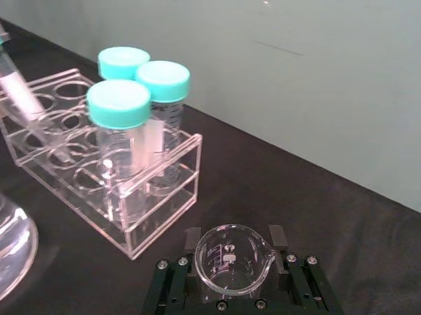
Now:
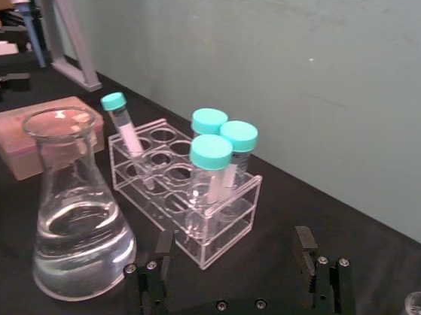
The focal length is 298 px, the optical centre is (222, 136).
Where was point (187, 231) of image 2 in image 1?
[106, 214]
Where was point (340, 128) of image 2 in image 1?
[299, 79]
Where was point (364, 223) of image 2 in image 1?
[328, 182]
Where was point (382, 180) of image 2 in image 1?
[342, 132]
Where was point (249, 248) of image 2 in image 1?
[194, 225]
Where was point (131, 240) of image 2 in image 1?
[26, 233]
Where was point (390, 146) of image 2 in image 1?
[350, 96]
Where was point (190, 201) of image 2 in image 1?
[102, 175]
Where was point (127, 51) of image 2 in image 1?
[57, 2]
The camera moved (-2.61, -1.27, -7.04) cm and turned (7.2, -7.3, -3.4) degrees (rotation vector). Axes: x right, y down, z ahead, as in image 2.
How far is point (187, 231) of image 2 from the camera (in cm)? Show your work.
Match in image 1: (106, 214)
Lens distortion: small
Without the rotation = (106, 214) rotated by (-7.2, 7.3, 3.4) degrees = (139, 245)
Parallax in x = 139 − 187 = -48 px
Pixels from centre = 139 − 222 = -83 px
Depth = (focal length × move right − pixels from centre × move ahead) ÷ parallax = (298 × (-2.61) − (-83) × (-7.04)) ÷ (-48) = (-777.78 − 584.32) ÷ (-48) = -1362.1 ÷ (-48) = 28.4 cm
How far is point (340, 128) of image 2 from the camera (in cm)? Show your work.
Match in image 1: (299, 79)
Lens distortion: small
Without the rotation = (299, 79) rotated by (-7.2, 7.3, 3.4) degrees = (342, 121)
Parallax in y = 121 − 128 = -7 px, too small to triangulate
Estimated depth ≈ 73.0 cm
